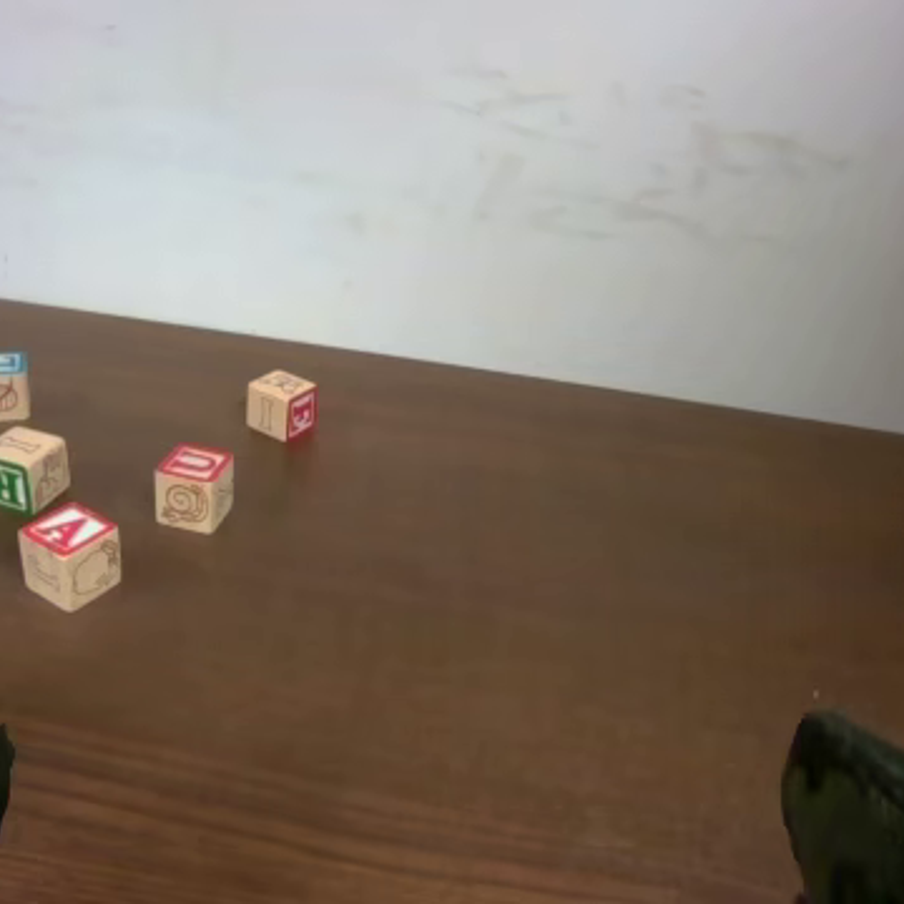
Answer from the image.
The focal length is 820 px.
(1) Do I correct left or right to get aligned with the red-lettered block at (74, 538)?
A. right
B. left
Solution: B. left
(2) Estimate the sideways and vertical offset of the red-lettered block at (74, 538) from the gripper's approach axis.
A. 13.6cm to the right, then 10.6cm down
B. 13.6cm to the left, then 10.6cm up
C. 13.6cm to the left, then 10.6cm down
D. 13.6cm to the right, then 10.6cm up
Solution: C. 13.6cm to the left, then 10.6cm down
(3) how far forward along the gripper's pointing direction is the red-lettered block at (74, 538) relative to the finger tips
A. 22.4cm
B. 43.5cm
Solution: A. 22.4cm
